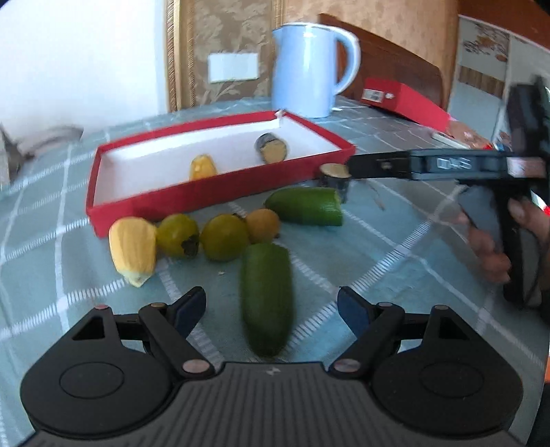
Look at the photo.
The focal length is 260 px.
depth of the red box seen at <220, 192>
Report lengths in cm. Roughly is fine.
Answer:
approximately 24cm
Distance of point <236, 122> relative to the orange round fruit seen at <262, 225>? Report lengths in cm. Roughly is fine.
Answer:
approximately 27cm
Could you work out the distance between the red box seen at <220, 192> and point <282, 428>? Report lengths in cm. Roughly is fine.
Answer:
approximately 22cm
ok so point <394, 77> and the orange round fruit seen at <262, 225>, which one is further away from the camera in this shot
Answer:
point <394, 77>
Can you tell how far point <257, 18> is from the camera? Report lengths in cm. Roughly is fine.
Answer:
approximately 61cm
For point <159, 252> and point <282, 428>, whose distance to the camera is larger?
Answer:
point <159, 252>
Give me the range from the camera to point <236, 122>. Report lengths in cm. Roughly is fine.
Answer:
approximately 40cm
